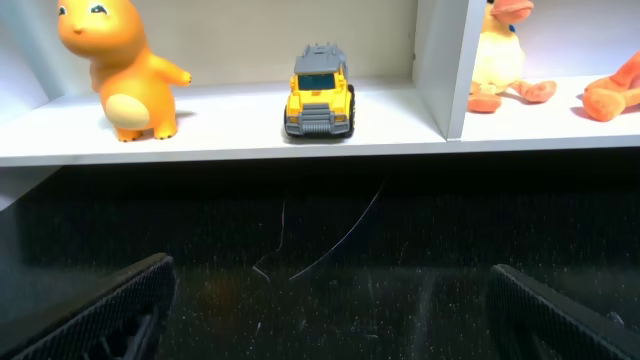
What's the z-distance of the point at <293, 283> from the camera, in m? Approx. 0.283 metres.
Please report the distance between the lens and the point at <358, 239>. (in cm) Approx. 32.3 centimetres.
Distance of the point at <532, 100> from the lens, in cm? Approx. 31.9 centimetres.
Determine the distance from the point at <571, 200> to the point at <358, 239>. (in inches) Approx. 9.3 inches.
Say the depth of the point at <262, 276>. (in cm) Approx. 29.2 centimetres.
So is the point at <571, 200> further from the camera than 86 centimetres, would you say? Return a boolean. False
